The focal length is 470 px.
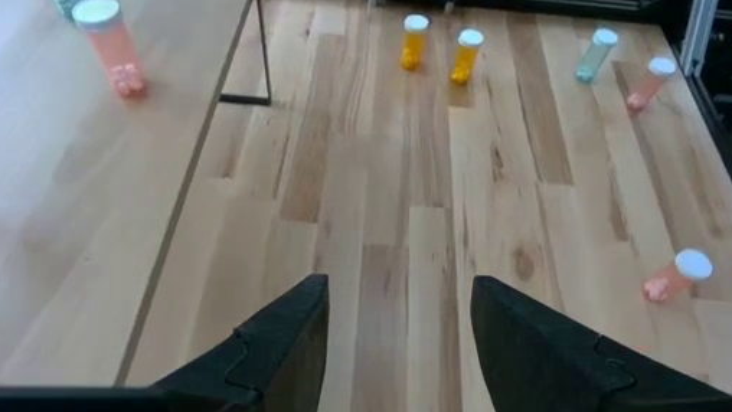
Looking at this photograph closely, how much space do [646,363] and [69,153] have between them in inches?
13.08

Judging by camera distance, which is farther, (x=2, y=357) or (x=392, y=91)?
(x=392, y=91)

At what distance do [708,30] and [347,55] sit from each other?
473mm

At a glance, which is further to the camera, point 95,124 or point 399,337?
point 399,337

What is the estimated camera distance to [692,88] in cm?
59.9

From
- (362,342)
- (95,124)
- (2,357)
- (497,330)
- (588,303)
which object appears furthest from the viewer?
(588,303)

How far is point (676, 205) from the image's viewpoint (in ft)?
1.623

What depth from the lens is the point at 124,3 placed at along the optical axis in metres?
0.383

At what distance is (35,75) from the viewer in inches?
13.06

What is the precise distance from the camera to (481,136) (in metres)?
0.530

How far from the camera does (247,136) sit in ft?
1.665

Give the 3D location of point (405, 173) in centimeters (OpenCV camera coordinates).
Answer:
(4.2, -3.4, 49.3)

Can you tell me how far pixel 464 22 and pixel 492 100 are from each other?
0.149 meters

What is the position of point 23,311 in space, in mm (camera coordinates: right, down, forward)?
(-182, 56, 244)

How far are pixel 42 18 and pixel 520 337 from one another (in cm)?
43.6

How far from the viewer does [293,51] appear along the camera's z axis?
0.589m

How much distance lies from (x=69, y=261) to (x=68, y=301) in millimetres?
24

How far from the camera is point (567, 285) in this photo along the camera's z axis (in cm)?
43.3

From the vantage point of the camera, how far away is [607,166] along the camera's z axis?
51.8cm

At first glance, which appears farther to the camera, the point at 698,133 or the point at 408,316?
the point at 698,133

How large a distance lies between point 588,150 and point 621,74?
157 millimetres

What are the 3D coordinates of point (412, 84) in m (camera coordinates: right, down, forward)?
(0.057, -0.147, 0.570)

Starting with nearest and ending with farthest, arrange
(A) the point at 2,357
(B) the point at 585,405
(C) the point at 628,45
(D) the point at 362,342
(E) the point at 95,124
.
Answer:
1. (B) the point at 585,405
2. (A) the point at 2,357
3. (E) the point at 95,124
4. (D) the point at 362,342
5. (C) the point at 628,45
